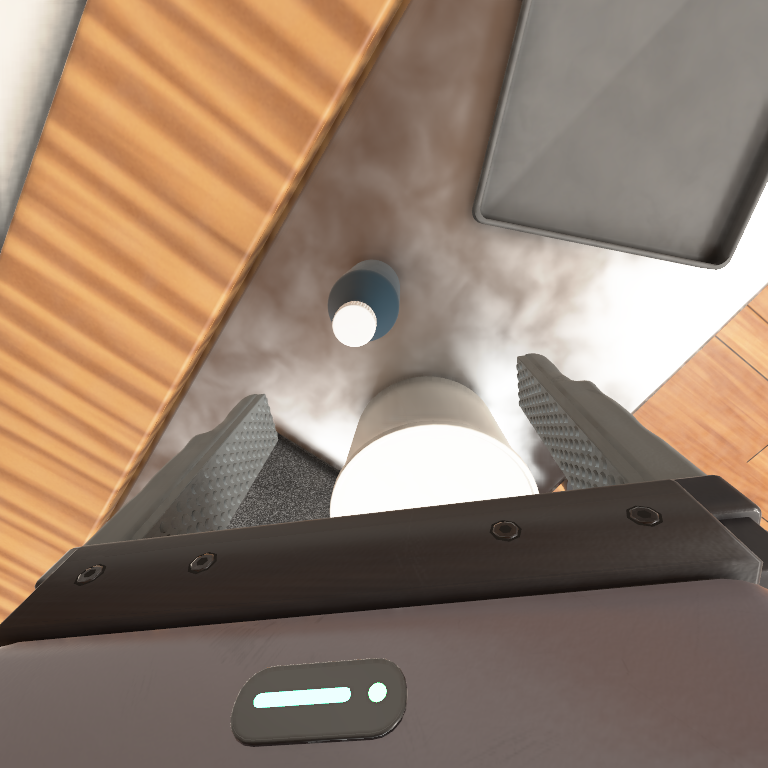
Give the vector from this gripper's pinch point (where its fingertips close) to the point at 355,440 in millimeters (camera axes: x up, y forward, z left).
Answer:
(-60, 308, 37)

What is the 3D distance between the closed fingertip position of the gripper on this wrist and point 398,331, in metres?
0.370

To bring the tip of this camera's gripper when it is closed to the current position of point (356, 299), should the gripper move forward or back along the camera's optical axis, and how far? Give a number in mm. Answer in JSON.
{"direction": "forward", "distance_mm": 165}

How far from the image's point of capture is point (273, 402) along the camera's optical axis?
1.940 ft

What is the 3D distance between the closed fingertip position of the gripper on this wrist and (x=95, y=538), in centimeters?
11.6

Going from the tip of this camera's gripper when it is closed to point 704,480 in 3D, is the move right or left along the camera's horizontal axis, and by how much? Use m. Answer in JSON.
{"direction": "right", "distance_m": 0.060}

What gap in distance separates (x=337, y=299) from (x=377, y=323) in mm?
43

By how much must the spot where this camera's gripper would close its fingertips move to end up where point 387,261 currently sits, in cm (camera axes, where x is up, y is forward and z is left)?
(15.9, 33.2, -0.1)

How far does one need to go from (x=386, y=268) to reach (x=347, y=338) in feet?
0.559

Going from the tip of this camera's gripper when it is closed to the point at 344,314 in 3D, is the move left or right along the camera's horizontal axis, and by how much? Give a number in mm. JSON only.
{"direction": "left", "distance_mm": 34}

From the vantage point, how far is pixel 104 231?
19.65 inches

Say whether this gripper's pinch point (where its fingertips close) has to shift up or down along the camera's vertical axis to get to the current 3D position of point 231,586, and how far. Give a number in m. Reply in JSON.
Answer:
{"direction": "down", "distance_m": 0.024}

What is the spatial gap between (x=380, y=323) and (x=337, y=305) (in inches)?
1.61

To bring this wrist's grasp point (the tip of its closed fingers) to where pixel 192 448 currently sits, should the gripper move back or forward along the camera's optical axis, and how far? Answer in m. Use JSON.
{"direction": "back", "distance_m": 0.043}

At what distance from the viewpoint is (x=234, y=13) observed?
0.419 meters

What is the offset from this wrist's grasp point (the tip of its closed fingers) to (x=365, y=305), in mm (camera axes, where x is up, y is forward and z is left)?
(69, 143, 18)

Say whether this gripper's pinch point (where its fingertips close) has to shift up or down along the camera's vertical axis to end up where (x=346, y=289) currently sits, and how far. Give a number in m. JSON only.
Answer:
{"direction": "up", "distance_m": 0.091}

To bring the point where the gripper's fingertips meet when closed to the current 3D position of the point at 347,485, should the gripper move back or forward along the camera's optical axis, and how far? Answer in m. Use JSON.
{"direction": "forward", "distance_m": 0.251}

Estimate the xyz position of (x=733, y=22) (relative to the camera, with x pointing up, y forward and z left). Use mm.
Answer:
(362, 417, -350)

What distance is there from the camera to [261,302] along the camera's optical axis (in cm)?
54.2
